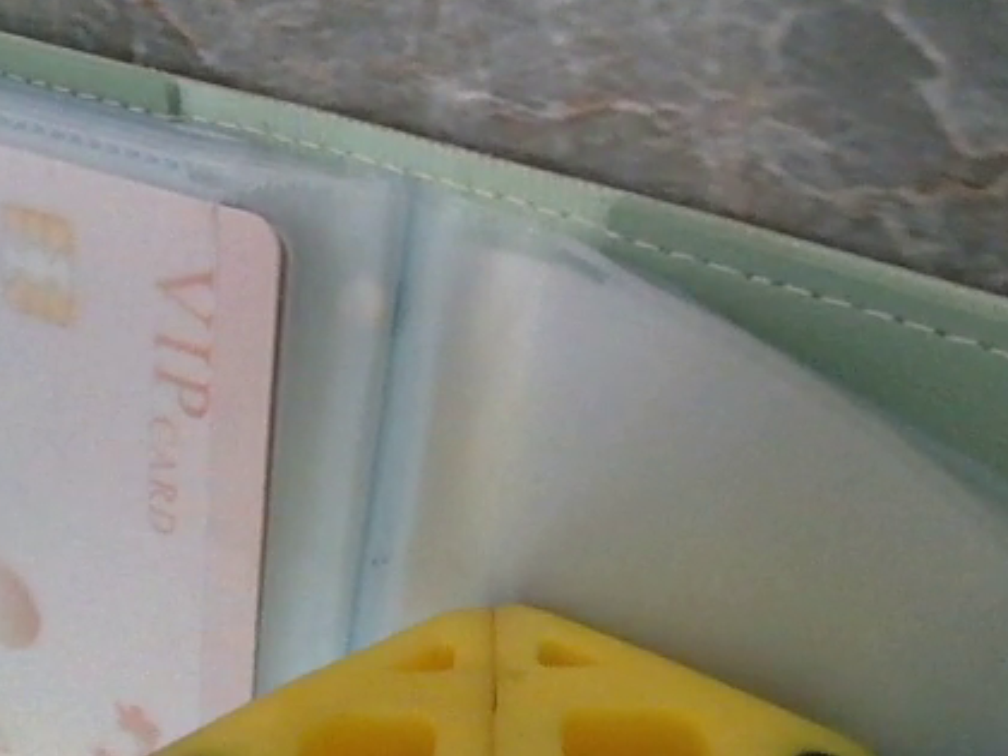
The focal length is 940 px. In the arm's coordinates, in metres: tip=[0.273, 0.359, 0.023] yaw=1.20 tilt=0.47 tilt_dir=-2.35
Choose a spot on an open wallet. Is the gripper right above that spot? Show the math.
Open wallet: pixel (968, 390)
Going straight down, the gripper lands at: (498, 649)
Offset right in the image ≈ 0.038 m
Offset up in the image ≈ 0.033 m
Image right, in the arm's axes = (cos(yaw), sin(yaw)) = (cos(1.20), sin(1.20)) = (0.362, 0.932)
Image up, in the arm's axes = (-sin(yaw), cos(yaw)) = (-0.932, 0.362)
Move = offset right × image right + offset up × image up = 0.038 × (0.362, 0.932) + 0.033 × (-0.932, 0.362) = (-0.017, 0.047) m
Target = tip + move = (0.273, 0.359) + (-0.017, 0.047) = (0.256, 0.406) m
Length of the move = √((-0.017)² + 0.047²) = 0.050 m
Lined up (within 0.02 m)? 0.050 ≥ 0.02, so no
